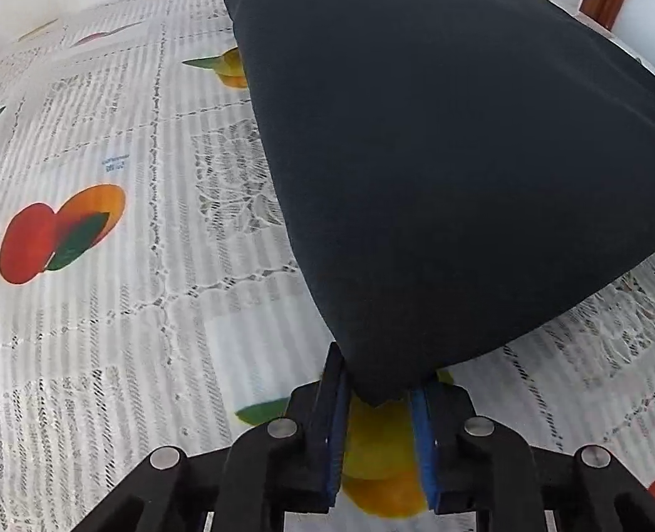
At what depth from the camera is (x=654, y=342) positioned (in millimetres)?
133

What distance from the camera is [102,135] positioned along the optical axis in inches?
7.61

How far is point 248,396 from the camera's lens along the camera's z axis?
0.124 meters

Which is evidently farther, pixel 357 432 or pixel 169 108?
pixel 169 108

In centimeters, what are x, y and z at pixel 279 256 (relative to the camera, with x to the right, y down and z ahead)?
(-1.9, -0.4, 15.5)

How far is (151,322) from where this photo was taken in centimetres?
13.7

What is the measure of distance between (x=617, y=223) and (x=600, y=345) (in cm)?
5.6

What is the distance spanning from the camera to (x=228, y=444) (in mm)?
115

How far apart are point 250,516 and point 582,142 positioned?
0.524 feet

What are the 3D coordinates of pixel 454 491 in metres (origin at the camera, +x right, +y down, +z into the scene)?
(0.024, 0.045, 0.064)

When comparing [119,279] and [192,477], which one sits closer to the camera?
[192,477]

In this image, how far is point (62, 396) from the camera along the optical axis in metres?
0.117

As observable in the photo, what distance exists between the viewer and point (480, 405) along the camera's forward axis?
12.3 centimetres

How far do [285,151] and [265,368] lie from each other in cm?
7.4

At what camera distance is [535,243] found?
0.354 ft

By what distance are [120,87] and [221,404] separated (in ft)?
0.733

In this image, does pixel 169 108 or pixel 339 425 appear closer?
pixel 339 425
